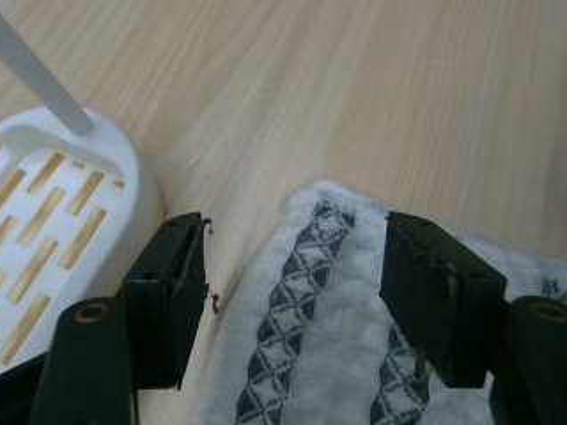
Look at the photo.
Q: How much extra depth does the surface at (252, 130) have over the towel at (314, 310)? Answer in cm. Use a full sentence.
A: Relative to the camera, the surface at (252, 130) is deeper than the towel at (314, 310) by 2.7 centimeters.
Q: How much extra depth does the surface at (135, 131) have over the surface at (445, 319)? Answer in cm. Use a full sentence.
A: Relative to the camera, the surface at (135, 131) is deeper than the surface at (445, 319) by 7.9 centimeters.
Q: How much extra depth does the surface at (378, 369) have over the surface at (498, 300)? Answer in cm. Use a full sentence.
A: Relative to the camera, the surface at (378, 369) is deeper than the surface at (498, 300) by 4.6 centimeters.
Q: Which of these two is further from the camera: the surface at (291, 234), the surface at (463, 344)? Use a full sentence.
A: Of the surface at (291, 234) and the surface at (463, 344), the one with the larger depth is the surface at (291, 234).
